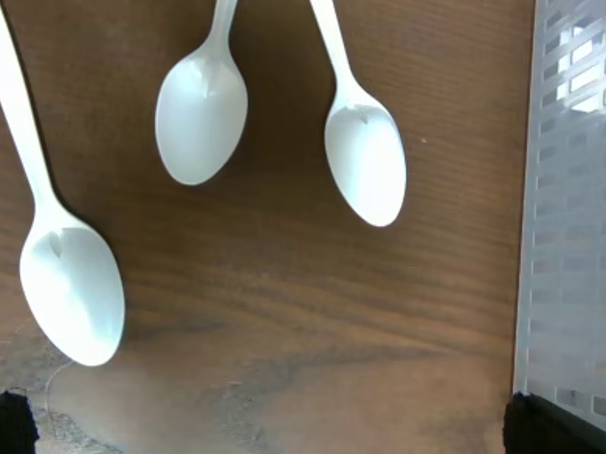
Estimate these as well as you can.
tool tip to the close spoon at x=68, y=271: 5.2 inches
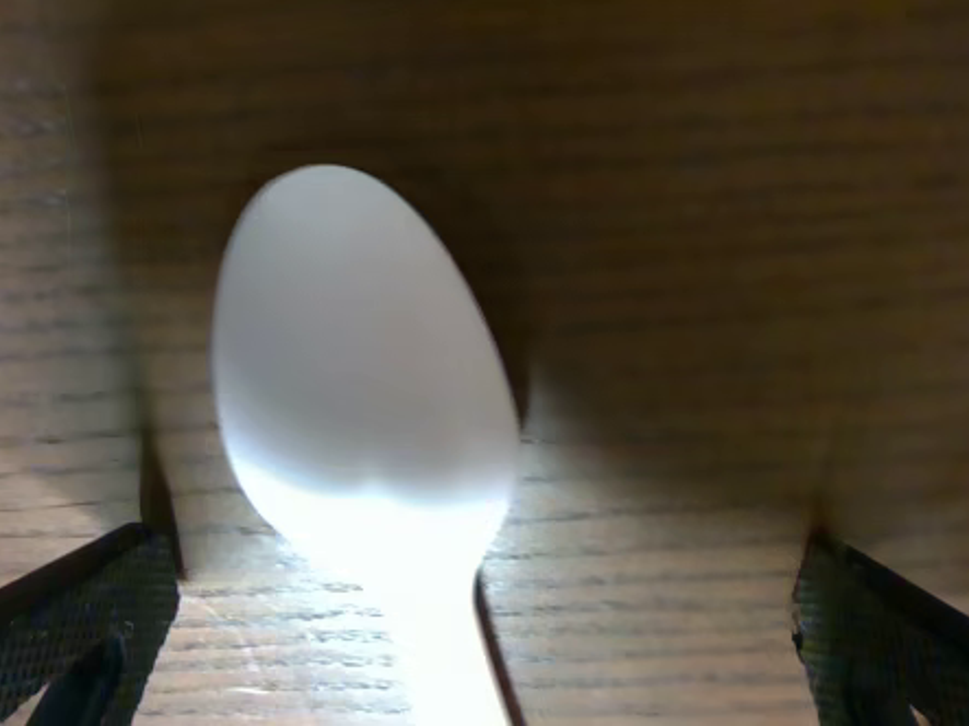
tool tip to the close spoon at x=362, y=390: 1.3 inches
